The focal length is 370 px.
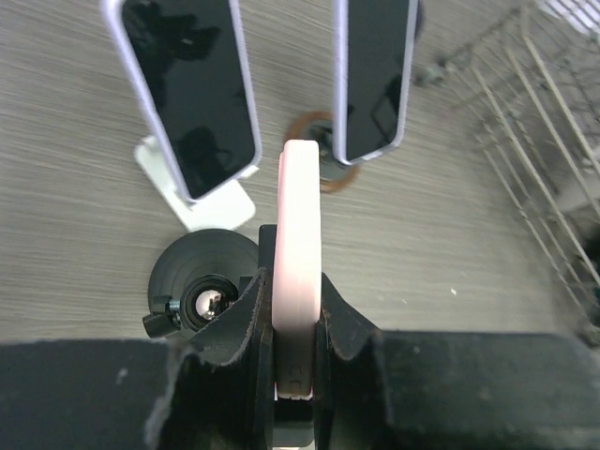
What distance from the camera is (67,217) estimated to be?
0.304m

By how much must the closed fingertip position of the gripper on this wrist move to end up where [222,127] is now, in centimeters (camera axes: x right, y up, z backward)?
(-5.3, 9.0, -11.4)

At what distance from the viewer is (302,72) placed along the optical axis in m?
0.420

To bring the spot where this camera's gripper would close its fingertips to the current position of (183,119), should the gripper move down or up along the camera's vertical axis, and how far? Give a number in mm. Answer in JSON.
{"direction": "up", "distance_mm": 88}

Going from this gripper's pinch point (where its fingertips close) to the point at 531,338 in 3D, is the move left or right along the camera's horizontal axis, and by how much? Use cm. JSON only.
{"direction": "right", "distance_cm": 2.5}

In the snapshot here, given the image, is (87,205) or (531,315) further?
(531,315)

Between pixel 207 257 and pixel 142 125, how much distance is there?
5.41 inches

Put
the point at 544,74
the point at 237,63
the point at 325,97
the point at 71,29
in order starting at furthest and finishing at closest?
the point at 325,97
the point at 544,74
the point at 71,29
the point at 237,63

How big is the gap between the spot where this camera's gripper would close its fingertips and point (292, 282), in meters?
0.049

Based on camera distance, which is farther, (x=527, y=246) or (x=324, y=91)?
(x=527, y=246)

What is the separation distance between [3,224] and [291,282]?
11.67 inches

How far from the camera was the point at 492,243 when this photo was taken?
1.673 feet

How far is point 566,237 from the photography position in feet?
1.893

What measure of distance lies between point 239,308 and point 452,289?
0.431 metres

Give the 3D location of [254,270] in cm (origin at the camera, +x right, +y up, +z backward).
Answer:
(-4.3, -4.1, -34.6)

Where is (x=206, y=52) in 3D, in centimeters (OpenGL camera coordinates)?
(-5.7, 10.6, -22.3)

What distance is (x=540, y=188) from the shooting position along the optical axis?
1.845ft

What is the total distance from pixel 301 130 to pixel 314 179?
11.62 inches

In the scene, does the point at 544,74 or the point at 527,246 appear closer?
the point at 544,74

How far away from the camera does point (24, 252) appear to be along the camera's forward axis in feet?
0.948

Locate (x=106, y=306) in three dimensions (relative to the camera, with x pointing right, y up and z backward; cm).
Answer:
(-16.4, -6.7, -30.7)

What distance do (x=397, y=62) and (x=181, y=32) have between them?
18.6cm

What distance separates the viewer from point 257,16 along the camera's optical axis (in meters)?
0.406

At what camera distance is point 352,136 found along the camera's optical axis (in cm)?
32.4

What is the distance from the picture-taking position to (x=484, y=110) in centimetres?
53.8

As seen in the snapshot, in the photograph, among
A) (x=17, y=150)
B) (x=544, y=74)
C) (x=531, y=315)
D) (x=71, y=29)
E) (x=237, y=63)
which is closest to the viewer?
(x=237, y=63)

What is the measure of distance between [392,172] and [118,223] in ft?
1.017
